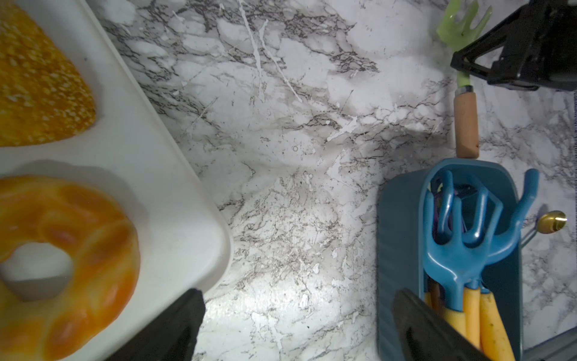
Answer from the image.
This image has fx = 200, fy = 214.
**Question:** The surface at (361, 26) or the white tray near (149, 156): which one is nearer the camera?
**Answer:** The white tray near (149, 156) is nearer the lens.

**Question:** which of the surface at (443, 92) and the wooden handle near (466, 124) does the camera see from farther away
**Answer:** The surface at (443, 92) is farther.

**Question:** What is the distance between the camera and the orange doughnut near (62, 243) in cm?
**Answer:** Its depth is about 11.9 cm.

**Question:** For this photo, is the surface at (485, 135) or the storage box near (400, 250) closer to the camera?
**Answer:** Pretty sure it's the storage box near (400, 250).

**Question:** i need the depth for the surface at (361, 312)
Use cm.
**Answer:** Estimated at 22.4 cm.

**Question:** Could you check if the surface at (233, 316) is closer to the camera than 8 cm?
**Answer:** nope

